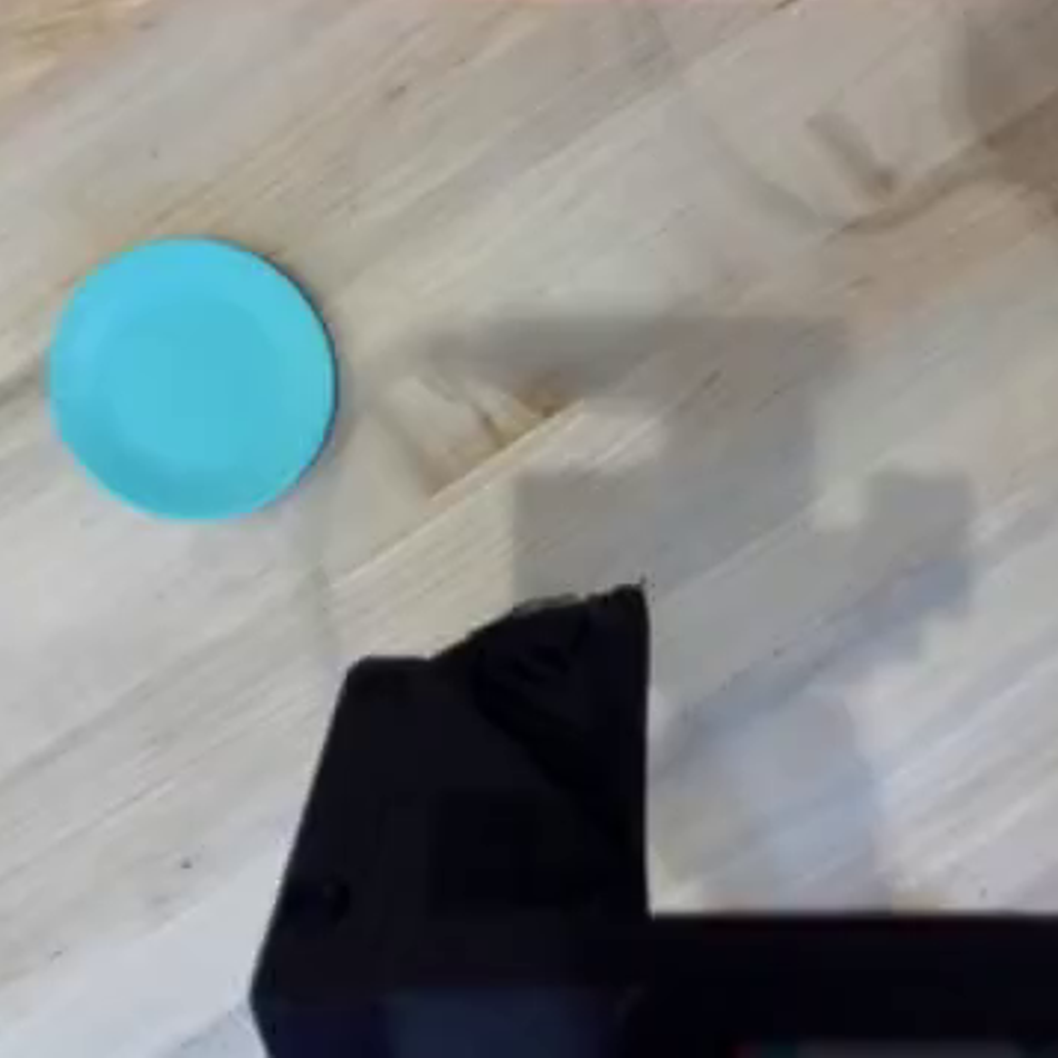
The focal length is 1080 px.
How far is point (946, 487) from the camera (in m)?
0.468
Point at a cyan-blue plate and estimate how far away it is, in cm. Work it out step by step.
Location: (191, 351)
Opposite edges: (48, 379), (336, 379)
Size in the image = 336 − 48 = 288 px
Actual size ≈ 11.7 cm
Depth = focal length × actual size ÷ size in the image = 1080 × 11.7 ÷ 288 = 43.9 cm
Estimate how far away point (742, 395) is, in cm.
46.1
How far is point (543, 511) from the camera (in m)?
0.461
